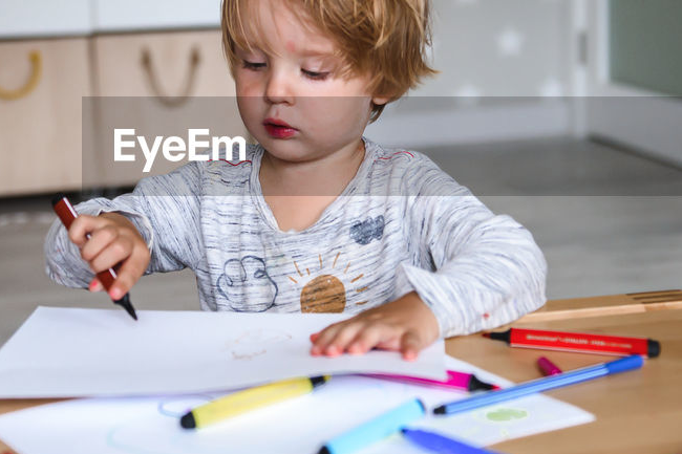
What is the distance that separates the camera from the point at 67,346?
1.96 ft

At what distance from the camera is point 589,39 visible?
341 centimetres

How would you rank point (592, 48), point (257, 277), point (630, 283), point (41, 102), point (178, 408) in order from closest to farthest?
point (178, 408), point (257, 277), point (630, 283), point (41, 102), point (592, 48)

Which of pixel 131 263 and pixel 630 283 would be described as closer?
pixel 131 263

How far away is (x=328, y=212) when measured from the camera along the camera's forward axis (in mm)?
879

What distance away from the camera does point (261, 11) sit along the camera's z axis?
809 mm

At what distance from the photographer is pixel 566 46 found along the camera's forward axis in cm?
346

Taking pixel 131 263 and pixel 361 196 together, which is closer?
pixel 131 263

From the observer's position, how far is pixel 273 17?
81 centimetres

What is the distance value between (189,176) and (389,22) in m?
0.21

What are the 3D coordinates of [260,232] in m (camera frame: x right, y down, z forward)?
(-0.06, 0.00, 0.88)

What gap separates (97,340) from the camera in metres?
0.61

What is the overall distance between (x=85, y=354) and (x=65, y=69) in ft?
6.91

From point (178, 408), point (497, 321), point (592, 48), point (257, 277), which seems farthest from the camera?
point (592, 48)

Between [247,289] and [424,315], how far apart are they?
31 centimetres

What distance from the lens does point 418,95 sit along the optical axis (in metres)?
3.37

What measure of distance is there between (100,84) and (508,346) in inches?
83.4

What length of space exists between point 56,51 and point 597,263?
4.35ft

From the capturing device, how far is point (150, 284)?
205 cm

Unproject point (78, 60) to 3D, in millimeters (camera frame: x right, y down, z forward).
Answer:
(-624, -395, 2578)

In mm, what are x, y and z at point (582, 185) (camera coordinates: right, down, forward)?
(604, -107, 2801)

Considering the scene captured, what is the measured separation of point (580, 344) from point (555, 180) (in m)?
2.31

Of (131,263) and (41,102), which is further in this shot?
(41,102)
